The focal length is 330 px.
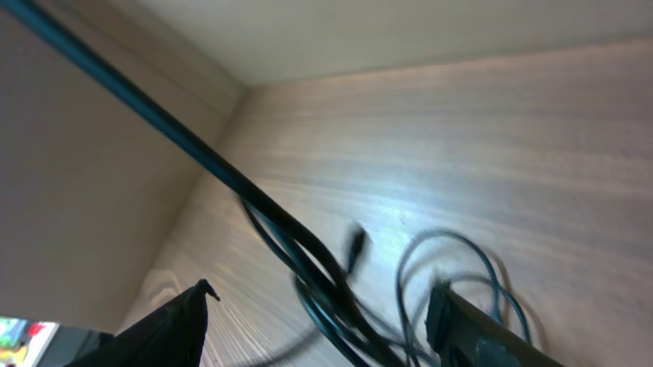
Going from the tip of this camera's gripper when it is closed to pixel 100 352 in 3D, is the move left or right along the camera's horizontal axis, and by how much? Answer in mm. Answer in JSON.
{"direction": "left", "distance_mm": 39}

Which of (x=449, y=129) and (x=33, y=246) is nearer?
(x=449, y=129)

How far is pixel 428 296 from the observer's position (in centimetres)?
37.8

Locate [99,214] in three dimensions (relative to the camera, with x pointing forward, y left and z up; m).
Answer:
(0.824, 0.562, -0.080)

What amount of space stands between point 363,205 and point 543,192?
232mm

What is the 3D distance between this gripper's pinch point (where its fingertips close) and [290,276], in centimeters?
46.2

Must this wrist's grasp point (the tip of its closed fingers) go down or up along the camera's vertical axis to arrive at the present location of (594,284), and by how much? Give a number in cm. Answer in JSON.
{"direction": "down", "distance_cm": 5.4}

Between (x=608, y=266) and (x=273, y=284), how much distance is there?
439mm

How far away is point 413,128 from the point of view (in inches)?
19.72

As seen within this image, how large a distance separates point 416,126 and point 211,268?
51.0cm

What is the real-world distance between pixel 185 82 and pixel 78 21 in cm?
25.5

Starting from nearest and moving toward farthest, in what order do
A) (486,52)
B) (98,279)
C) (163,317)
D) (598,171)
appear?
(163,317) → (598,171) → (486,52) → (98,279)

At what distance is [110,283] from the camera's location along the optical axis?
86.3 cm

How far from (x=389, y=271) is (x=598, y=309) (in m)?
0.209

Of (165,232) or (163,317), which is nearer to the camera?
(163,317)

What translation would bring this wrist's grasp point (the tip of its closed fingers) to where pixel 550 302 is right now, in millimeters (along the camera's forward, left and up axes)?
(206, -209, -75)

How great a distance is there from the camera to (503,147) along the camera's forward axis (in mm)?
394

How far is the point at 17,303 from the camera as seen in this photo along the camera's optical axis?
2.469 ft

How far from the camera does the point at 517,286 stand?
323mm

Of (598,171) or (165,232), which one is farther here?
(165,232)

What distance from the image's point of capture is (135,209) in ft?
2.872

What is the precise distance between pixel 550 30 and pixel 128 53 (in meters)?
0.874

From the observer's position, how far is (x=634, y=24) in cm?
34.2

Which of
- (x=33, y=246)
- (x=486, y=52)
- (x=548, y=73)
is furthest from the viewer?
(x=33, y=246)

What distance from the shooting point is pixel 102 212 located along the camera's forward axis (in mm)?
828

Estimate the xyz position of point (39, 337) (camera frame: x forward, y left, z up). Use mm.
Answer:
(1689, 1461, -799)

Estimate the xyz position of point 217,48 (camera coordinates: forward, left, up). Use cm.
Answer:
(85.7, 27.4, 35.0)
